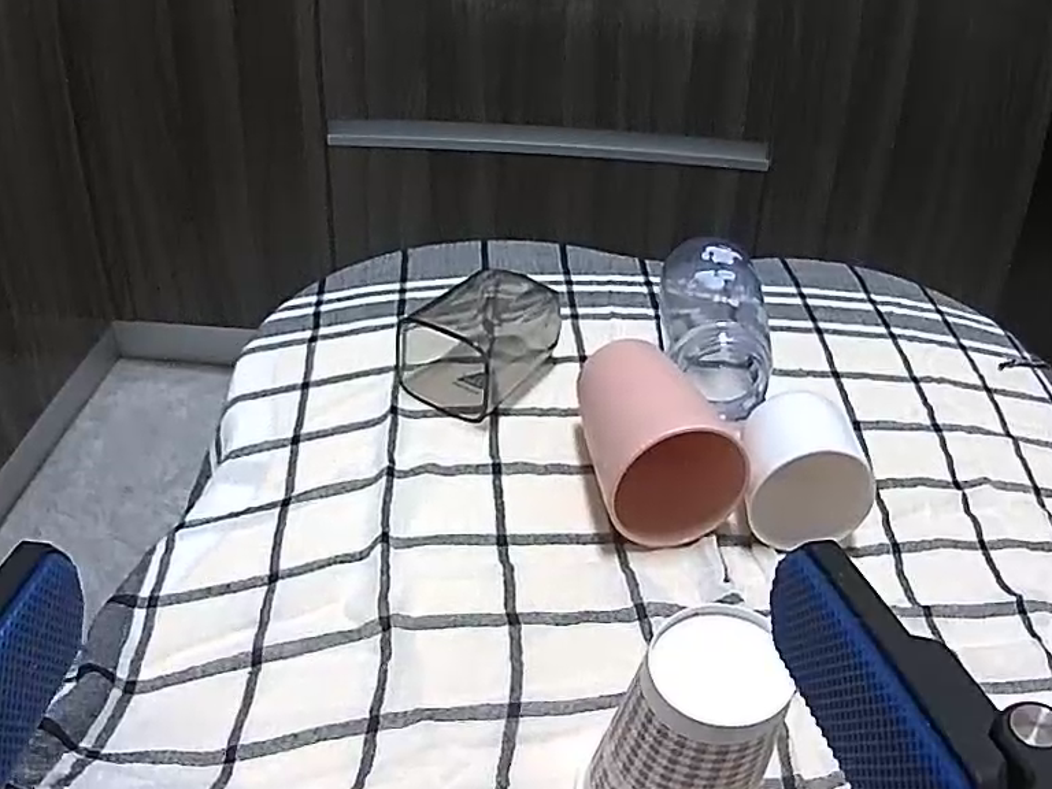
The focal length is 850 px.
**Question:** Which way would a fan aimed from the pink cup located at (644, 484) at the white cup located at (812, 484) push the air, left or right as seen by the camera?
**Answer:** right

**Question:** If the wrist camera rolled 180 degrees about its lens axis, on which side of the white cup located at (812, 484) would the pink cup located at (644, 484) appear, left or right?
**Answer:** right

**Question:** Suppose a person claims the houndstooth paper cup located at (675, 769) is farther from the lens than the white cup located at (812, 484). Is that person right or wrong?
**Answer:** wrong

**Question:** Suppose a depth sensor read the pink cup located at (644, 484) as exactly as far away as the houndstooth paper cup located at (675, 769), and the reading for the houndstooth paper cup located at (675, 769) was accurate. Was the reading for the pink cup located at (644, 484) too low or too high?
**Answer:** too low

